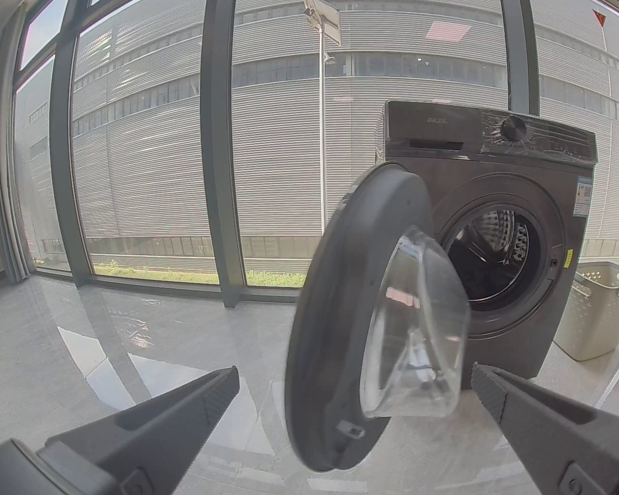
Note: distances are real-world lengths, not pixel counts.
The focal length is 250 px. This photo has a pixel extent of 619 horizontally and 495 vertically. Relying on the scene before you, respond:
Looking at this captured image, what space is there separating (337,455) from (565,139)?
76.1cm

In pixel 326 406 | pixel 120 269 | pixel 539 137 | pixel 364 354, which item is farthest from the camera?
pixel 120 269

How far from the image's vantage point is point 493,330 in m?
0.563

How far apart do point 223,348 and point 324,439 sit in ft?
3.071

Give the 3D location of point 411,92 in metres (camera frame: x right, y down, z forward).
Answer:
(0.447, -0.717, 0.956)

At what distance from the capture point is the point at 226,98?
43.20 inches

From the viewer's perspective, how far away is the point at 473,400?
1.980 ft

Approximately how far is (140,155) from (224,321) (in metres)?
1.088

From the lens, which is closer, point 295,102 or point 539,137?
point 539,137

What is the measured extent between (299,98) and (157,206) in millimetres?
1031

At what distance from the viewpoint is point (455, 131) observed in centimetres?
43.0

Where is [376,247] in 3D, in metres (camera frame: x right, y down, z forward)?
(0.058, 0.000, 0.211)

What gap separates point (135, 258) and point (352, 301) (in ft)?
6.079

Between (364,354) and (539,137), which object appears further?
(539,137)

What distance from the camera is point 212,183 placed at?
1124mm

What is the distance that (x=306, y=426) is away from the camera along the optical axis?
0.583ft

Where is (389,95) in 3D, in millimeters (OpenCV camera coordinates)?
(346, -696, 979)

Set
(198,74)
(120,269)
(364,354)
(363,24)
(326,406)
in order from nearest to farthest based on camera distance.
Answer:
(326,406) < (364,354) < (363,24) < (198,74) < (120,269)

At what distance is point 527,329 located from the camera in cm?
53.5

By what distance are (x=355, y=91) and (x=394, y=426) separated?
51.42 inches

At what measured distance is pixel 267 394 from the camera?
759 millimetres

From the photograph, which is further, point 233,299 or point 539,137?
point 233,299

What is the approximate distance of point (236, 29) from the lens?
1.012 meters
